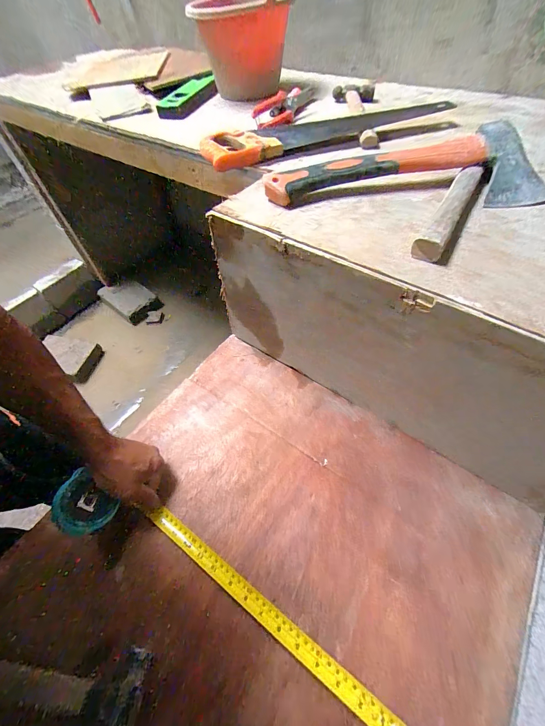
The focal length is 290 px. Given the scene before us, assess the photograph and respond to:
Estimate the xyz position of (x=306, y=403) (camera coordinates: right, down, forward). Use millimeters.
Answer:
(64, 75, 543)

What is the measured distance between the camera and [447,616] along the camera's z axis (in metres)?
0.366

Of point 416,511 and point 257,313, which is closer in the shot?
point 416,511

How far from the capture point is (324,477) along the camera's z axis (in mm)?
464

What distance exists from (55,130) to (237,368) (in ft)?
3.132

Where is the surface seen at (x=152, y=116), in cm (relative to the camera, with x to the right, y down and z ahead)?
(-31.6, -65.2, 77.3)

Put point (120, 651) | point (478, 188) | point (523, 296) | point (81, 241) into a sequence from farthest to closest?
point (81, 241)
point (478, 188)
point (120, 651)
point (523, 296)

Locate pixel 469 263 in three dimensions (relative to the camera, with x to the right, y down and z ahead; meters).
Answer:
(0.232, -0.117, 0.344)

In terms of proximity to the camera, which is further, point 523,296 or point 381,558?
point 381,558

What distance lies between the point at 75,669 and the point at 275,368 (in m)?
0.490

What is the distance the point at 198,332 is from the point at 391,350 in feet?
4.398

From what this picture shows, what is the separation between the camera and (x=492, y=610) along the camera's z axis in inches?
14.33

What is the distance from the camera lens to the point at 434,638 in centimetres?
35.8

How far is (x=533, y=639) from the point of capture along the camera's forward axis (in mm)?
357

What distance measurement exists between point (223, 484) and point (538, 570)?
45.6 cm

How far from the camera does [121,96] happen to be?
2.635 ft

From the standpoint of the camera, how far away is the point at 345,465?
1.553 ft

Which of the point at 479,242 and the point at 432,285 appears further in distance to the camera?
the point at 479,242

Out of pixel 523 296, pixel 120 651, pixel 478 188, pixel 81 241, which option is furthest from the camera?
pixel 81 241

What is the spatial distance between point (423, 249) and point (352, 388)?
25.3cm

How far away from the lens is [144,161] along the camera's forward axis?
73.9cm

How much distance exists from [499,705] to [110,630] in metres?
0.461

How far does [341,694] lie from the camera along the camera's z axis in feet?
1.014
